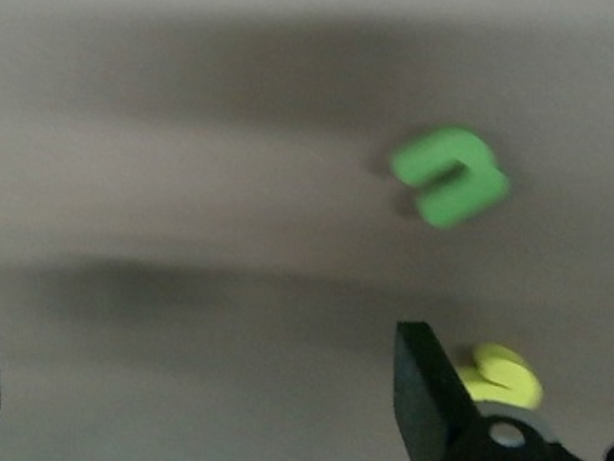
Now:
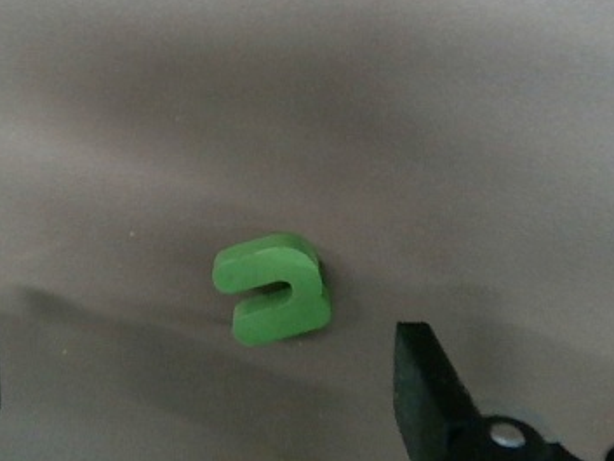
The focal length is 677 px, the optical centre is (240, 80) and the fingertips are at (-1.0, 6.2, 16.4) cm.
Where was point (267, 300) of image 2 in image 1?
[447, 184]
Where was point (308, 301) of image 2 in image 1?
[486, 176]
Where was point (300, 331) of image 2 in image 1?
[485, 204]
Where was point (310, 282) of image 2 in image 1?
[484, 158]
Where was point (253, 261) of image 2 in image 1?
[428, 150]
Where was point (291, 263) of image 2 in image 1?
[463, 145]
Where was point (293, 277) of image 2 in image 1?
[467, 157]
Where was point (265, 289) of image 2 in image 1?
[444, 174]
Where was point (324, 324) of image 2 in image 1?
[506, 194]
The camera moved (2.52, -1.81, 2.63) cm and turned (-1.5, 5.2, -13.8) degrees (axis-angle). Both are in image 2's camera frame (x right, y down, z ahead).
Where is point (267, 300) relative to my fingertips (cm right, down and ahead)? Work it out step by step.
Match in image 1: (447, 184)
Lens distortion: small
Corrected for the turn = (447, 184) rotated by (1.5, -5.2, 13.8) degrees = (354, 202)
Parallax in y = 202 − 300 = -98 px
Pixels from centre = 202 − 80 = 122 px
Depth = (focal length × move down − pixels from centre × move ahead) ÷ parallax = (677 × (-1.81) − 122 × 2.63) ÷ (-98) = (-1225.37 − 320.86) ÷ (-98) = -1546.23 ÷ (-98) = 15.8 cm
Right of the camera = (x − centre x) × depth ÷ focal length = (267 − 240) × 15.8 ÷ 677 = 0.6 cm
Down from the camera = (y − centre y) × depth ÷ focal length = (300 − 80) × 15.8 ÷ 677 = 5.1 cm
From the fingertips = (right, down, depth) − fingertips = (0.6, 5.1, 15.8) − (-1.0, 6.2, 16.4) = (1.6, -1.1, -0.6) cm
Between the fingers? maybe
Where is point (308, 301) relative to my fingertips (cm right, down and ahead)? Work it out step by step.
Match in image 1: (486, 176)
Lens distortion: small
Corrected for the turn = (486, 176) rotated by (1.5, -5.2, 13.8) degrees = (392, 203)
Parallax in y = 203 − 301 = -98 px
Pixels from centre = 203 − 80 = 123 px
Depth = (focal length × move down − pixels from centre × move ahead) ÷ parallax = (677 × (-1.81) − 123 × 2.63) ÷ (-98) = (-1225.37 − 323.49) ÷ (-98) = -1548.86 ÷ (-98) = 15.8 cm
Right of the camera = (x − centre x) × depth ÷ focal length = (308 − 240) × 15.8 ÷ 677 = 1.6 cm
Down from the camera = (y − centre y) × depth ÷ focal length = (301 − 80) × 15.8 ÷ 677 = 5.2 cm
From the fingertips = (right, down, depth) − fingertips = (1.6, 5.2, 15.8) − (-1.0, 6.2, 16.4) = (2.6, -1.0, -0.6) cm
Between the fingers? maybe
